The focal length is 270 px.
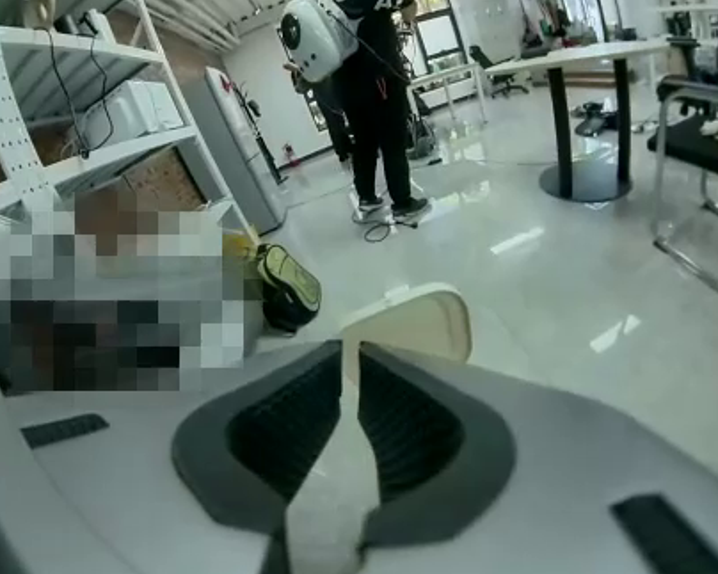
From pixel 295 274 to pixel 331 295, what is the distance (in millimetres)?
233

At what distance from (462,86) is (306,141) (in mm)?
3286

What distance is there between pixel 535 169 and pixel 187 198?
8.964ft

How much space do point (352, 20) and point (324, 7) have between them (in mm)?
155

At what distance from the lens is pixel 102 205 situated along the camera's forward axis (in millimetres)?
1072

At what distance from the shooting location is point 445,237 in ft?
4.63

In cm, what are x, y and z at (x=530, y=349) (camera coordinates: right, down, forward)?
(55.3, 22.4, 82.2)

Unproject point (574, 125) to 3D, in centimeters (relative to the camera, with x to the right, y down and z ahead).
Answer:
(204.3, -135.4, 179.9)

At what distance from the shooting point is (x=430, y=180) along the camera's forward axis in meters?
2.02

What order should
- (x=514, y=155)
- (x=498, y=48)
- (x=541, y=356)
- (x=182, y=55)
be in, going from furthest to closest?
(x=498, y=48) > (x=182, y=55) > (x=514, y=155) > (x=541, y=356)

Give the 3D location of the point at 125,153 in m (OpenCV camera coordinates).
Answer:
(-0.768, -0.388, 0.624)

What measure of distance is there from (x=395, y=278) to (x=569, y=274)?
765 mm

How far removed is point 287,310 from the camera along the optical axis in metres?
1.21

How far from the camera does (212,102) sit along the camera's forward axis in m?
1.59

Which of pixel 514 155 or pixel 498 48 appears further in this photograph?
pixel 498 48

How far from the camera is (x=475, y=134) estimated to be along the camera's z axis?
2.50 m

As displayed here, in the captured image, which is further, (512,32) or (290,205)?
(512,32)

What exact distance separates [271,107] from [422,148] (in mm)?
3157

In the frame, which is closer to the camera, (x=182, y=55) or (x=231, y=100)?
(x=231, y=100)

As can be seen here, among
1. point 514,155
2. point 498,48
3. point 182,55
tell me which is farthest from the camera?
point 498,48

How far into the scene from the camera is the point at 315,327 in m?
1.26

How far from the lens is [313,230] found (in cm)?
207.7

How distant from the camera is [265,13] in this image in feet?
9.30
